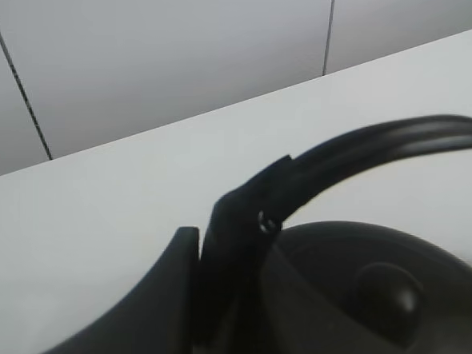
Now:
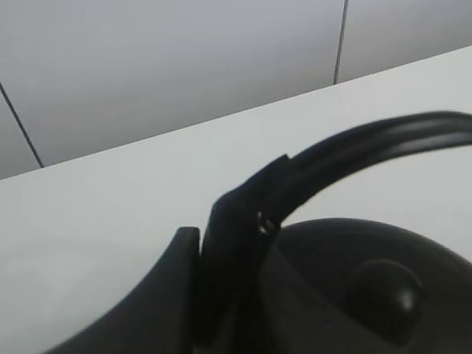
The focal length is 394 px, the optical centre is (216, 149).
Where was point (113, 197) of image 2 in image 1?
[131, 175]
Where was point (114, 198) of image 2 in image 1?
[133, 175]
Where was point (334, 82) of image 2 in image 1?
[324, 73]
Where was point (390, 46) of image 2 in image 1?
[371, 42]
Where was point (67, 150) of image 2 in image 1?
[75, 141]
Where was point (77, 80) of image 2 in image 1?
[87, 70]
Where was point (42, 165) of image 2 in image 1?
[50, 156]
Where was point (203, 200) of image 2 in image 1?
[218, 172]
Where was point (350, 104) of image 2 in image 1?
[343, 88]
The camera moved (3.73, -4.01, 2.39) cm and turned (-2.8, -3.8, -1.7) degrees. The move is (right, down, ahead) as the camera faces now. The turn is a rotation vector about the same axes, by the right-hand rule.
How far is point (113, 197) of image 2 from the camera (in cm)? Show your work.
Match in image 1: (131, 175)
Lens distortion: small
Corrected for the turn = (131, 175) rotated by (2.8, 3.8, 1.7) degrees = (158, 153)
Disparity in x = 158 - 113 = 45 px
Pixels from centre = 158 - 216 = -58 px
Depth = (focal length × move right - pixels from centre × move ahead) / disparity = (394 × 3.73 - (-58) × 2.39) / 45 = (1469.62 - (-138.62)) / 45 = 1608.24 / 45 = 35.7 cm
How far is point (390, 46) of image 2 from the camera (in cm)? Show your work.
Match in image 1: (371, 42)
Lens distortion: small
Corrected for the turn = (371, 42) rotated by (2.8, 3.8, 1.7) degrees = (408, 23)
Disparity in y = 23 - 46 = -23 px
Pixels from centre = 23 - 149 = -126 px
Depth = (focal length × move down - pixels from centre × move ahead) / disparity = (394 × (-4.01) - (-126) × 2.39) / (-23) = (-1579.94 - (-301.14)) / (-23) = -1278.8 / (-23) = 55.6 cm
